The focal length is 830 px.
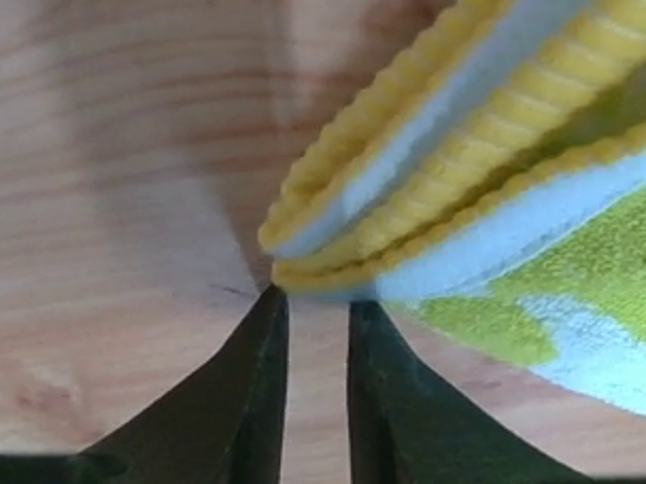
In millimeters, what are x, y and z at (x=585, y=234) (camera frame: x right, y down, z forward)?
(41, -1, 129)

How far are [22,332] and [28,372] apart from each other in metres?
0.014

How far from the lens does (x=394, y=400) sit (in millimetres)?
96

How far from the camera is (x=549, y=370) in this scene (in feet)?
0.525

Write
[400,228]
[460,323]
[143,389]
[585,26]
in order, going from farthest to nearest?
[143,389] → [460,323] → [400,228] → [585,26]

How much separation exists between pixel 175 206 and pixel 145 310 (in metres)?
0.029

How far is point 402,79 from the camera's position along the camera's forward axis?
109 millimetres

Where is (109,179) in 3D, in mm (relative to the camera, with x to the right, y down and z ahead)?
(-31, -9, 122)

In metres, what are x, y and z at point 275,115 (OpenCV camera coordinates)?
(-0.007, -0.018, 0.116)

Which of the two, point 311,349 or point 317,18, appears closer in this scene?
point 317,18

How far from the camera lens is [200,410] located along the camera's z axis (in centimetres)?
9.2

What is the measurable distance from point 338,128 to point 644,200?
48 millimetres

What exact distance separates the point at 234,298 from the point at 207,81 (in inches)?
1.96

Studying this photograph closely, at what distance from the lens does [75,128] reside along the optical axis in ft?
0.373

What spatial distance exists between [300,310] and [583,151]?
0.063m

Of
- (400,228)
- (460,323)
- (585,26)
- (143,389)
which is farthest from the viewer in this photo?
(143,389)

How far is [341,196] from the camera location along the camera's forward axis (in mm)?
118

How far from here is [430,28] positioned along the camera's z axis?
10.6 centimetres

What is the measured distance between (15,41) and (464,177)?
0.061 meters

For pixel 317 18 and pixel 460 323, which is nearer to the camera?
pixel 317 18

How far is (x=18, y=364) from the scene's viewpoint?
0.516ft

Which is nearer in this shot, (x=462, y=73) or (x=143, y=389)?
(x=462, y=73)

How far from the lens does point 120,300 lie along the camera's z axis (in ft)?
0.478
